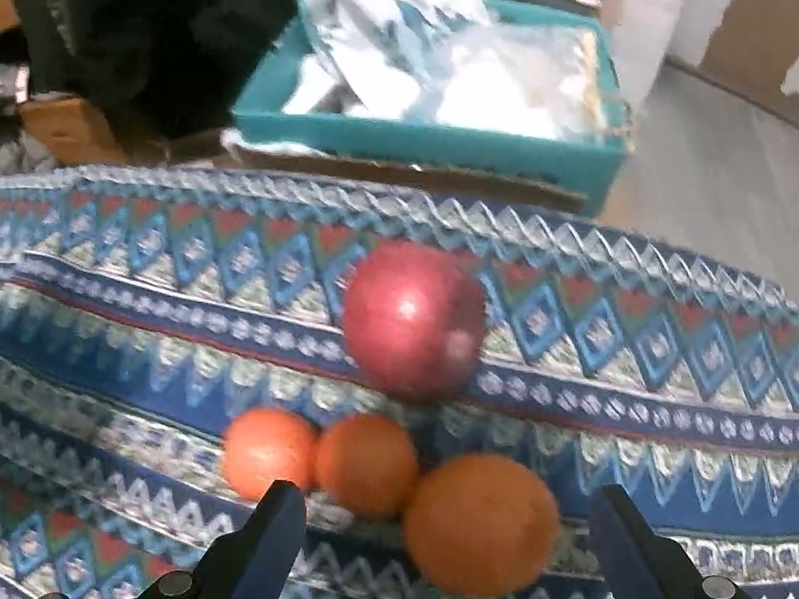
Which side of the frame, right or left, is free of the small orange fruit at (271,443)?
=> right
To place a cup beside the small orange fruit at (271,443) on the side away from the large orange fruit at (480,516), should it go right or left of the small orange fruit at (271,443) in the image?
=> left
